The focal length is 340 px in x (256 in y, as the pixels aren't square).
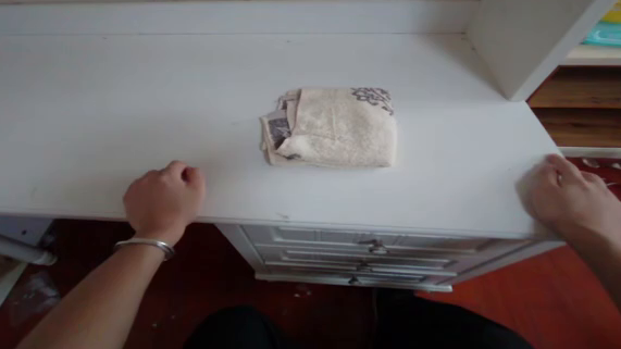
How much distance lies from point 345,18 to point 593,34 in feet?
2.231

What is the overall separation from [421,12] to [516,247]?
2.016ft

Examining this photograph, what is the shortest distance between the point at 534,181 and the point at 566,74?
2.777 feet

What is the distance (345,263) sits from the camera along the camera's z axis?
30.34 inches

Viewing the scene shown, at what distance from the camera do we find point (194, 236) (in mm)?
1086

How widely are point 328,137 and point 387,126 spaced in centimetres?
9.7

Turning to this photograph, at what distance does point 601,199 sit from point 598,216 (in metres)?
0.036

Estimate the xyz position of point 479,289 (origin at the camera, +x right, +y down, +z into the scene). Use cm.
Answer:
(51.2, 44.2, 121.3)

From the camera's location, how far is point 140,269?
35.6 cm

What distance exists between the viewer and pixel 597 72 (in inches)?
41.36

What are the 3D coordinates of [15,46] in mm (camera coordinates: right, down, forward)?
(-750, -419, 729)

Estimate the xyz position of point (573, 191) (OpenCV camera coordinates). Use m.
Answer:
(0.304, 0.020, 0.430)

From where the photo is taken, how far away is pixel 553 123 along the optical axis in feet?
4.728

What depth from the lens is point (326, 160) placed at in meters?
0.463

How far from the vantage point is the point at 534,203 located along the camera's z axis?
0.451 meters

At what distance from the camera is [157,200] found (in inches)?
16.67

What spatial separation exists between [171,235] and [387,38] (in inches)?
26.31

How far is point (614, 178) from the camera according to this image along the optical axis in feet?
4.759
